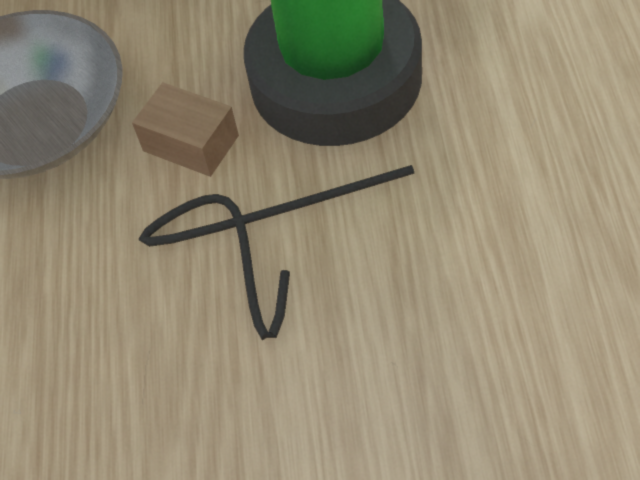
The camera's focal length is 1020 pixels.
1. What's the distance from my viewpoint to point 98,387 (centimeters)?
Close to 49.2cm.
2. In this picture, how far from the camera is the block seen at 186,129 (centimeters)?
54.2cm.
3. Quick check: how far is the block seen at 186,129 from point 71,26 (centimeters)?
10.7cm
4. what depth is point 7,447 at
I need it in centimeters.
Roughly 47.9cm.
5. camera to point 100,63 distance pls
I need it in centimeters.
58.2cm.
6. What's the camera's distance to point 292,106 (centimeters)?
53.5cm.
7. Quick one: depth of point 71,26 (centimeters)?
Somewhere near 58.8cm.
